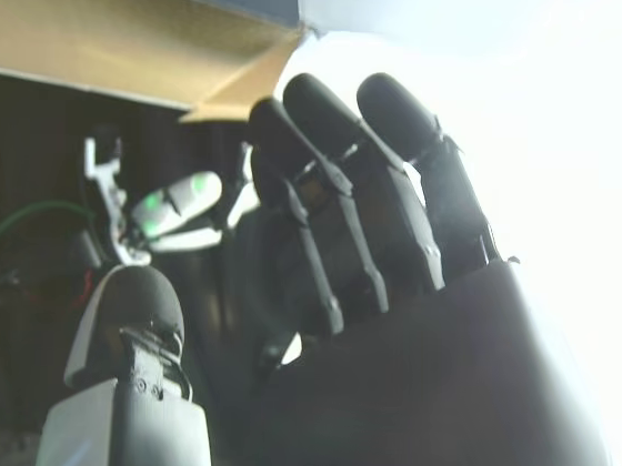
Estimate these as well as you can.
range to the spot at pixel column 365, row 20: 120 mm
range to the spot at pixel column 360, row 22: 119 mm
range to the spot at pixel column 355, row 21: 118 mm
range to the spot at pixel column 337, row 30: 116 mm
